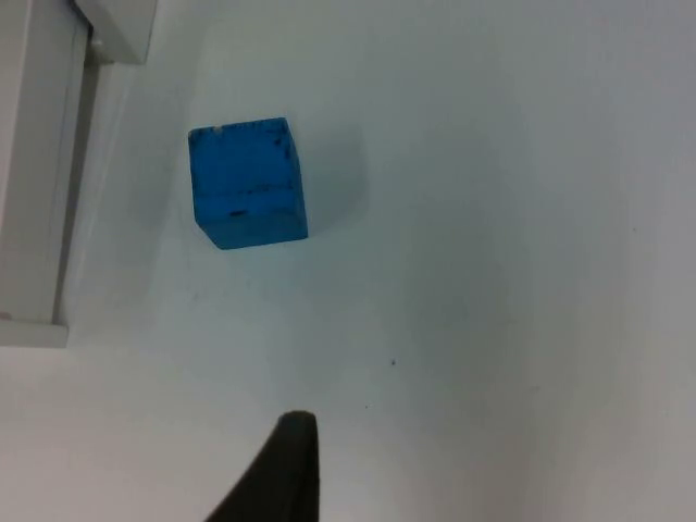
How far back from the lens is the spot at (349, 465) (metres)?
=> 0.334 metres
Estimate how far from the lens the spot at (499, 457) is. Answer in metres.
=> 0.333 metres
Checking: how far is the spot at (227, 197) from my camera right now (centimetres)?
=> 31.7 centimetres
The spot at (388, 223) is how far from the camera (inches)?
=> 14.4 inches
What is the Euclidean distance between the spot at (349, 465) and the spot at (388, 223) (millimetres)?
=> 131 millimetres
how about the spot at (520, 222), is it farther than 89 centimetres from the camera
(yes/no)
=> no
